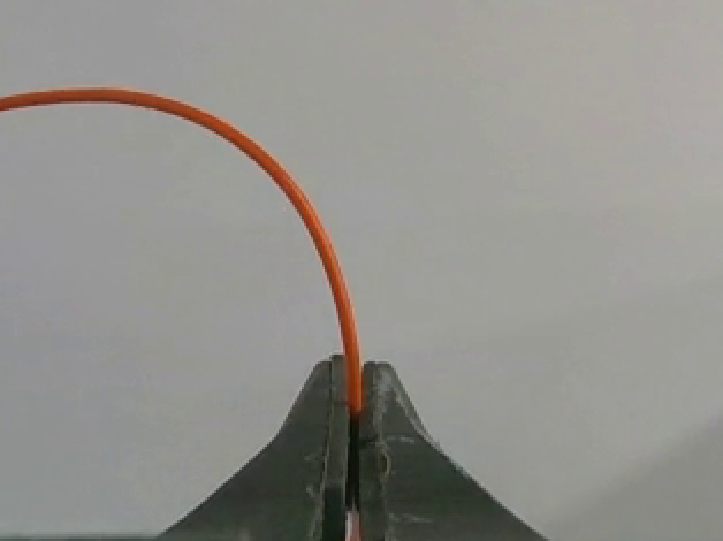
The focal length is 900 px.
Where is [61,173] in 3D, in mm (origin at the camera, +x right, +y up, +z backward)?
(-258, 83, -774)

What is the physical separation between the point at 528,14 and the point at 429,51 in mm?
98

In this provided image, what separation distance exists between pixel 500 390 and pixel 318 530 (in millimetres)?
863

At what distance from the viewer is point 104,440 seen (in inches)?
33.53

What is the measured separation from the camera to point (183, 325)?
2.746 ft

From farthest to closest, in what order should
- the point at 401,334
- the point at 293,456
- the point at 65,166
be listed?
the point at 401,334 → the point at 65,166 → the point at 293,456

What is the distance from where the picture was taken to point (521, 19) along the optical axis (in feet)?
2.669

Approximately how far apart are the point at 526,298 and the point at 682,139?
0.722 ft

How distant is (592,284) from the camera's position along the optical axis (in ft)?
3.003

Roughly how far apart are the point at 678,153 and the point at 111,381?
592 mm

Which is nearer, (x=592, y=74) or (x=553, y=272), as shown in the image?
(x=592, y=74)

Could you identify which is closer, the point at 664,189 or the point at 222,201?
the point at 222,201

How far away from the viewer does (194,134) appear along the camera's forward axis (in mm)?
787

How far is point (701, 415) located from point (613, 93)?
38.3cm

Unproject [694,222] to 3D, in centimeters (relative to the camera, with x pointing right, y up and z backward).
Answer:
(34.2, 5.0, -91.9)

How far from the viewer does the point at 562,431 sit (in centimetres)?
96.0

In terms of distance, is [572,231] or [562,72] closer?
[562,72]

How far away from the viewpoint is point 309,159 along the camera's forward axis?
81.3 centimetres

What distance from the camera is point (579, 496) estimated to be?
99.1 cm

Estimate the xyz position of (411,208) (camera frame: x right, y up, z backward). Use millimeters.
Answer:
(47, 58, -848)

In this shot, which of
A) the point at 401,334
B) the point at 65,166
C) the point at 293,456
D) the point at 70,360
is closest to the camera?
the point at 293,456

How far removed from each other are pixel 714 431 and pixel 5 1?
83.9 cm

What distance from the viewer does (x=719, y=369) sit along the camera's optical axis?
981 millimetres
